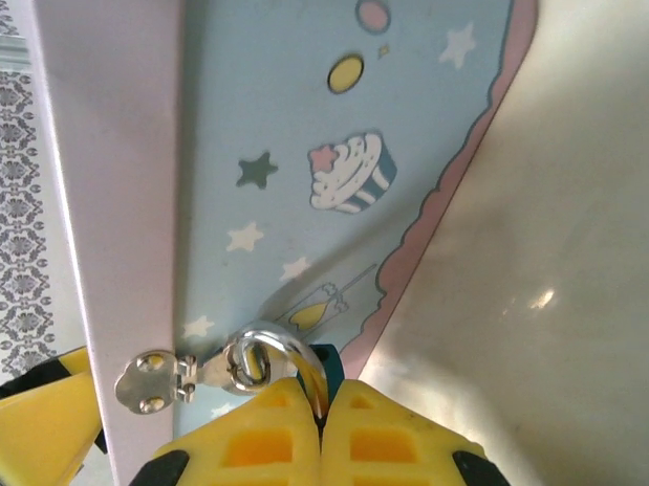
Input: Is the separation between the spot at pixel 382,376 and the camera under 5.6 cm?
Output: no
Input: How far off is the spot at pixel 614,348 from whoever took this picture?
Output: 6.5 cm
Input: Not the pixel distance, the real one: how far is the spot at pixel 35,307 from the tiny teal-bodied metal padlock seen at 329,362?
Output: 70.6 cm
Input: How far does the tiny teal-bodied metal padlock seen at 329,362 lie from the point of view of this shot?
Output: 9.5 cm
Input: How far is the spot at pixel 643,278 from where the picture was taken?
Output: 6.1 cm
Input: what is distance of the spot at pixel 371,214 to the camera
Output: 8.4 cm
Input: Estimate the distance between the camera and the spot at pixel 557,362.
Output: 7.4 cm
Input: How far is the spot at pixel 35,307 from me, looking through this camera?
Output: 63.2 cm
